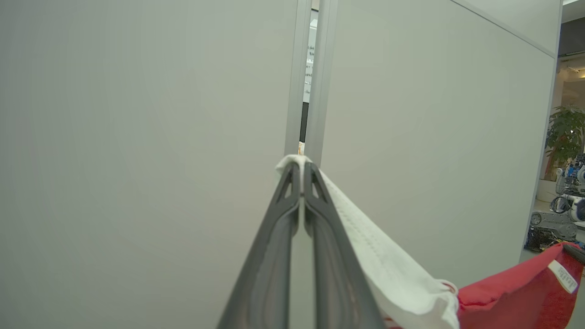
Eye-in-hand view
Prompt: camera to the surface at (105, 170) distance pls
Use m.
Response: 0.359 m

Prompt: Measure the surface at (430, 213) to the surface at (220, 76), straight line. Use m.
Response: 0.656 m

Prompt: Estimate how far the surface at (471, 238) lies from the surface at (197, 165) in the physical scene. Use m.
Response: 0.872 m

Prompt: Give me the range from the camera to the surface at (471, 238). Use m.
Response: 0.722 m

Prompt: the camera and the surface at (430, 213) more than 1 m apart?
Response: Nope

Prompt: Is it the surface at (348, 42) or the surface at (99, 82) that's closer to the camera?
Response: The surface at (99, 82)

